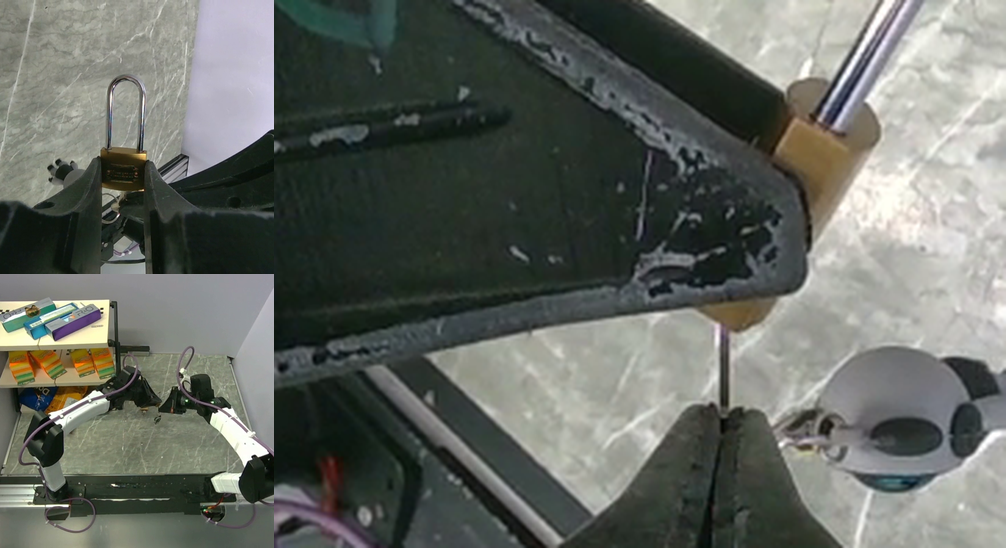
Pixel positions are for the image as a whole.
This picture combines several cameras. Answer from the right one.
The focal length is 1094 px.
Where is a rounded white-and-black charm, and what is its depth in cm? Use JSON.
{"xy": [906, 416], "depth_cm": 18.5}
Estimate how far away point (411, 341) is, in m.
0.117
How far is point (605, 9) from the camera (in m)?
0.137
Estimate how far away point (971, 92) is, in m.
0.328
